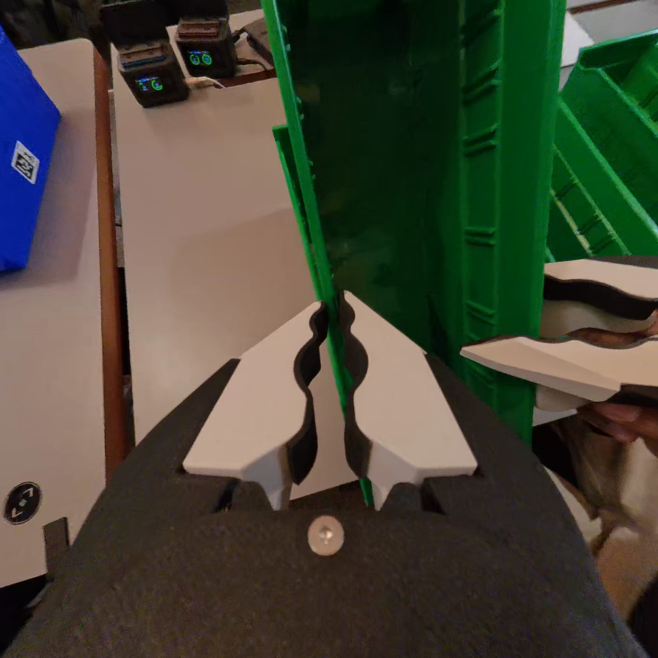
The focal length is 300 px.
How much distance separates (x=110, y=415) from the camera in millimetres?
314

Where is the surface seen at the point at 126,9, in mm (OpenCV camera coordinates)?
(-262, -416, 398)

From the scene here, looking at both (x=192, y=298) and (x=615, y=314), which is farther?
(x=192, y=298)

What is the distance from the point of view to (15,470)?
0.964 feet

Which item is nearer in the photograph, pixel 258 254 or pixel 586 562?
pixel 586 562

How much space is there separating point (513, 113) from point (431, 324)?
0.446 ft

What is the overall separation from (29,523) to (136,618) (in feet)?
1.205

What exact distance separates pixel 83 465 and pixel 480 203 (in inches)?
15.59

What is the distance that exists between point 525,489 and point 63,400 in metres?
0.404

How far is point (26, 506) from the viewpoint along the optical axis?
0.283 m

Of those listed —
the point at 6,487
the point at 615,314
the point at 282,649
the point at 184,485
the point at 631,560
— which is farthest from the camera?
the point at 631,560

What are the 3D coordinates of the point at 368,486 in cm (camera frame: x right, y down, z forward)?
(2.5, 9.5, 18.2)

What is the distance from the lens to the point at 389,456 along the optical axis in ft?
0.223

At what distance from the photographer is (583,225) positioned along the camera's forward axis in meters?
0.302

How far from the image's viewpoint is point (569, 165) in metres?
0.304

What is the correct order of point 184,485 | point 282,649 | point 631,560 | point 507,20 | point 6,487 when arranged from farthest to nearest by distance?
point 631,560 → point 6,487 → point 507,20 → point 184,485 → point 282,649

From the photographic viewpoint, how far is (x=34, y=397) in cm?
31.6

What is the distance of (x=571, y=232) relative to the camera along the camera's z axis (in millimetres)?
315

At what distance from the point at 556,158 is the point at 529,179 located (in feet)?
0.865

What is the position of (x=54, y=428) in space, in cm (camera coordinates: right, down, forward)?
(-27.3, 10.0, 30.5)

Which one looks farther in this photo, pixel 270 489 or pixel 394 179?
pixel 394 179

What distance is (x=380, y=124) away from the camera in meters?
0.189

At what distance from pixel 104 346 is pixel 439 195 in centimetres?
36.1
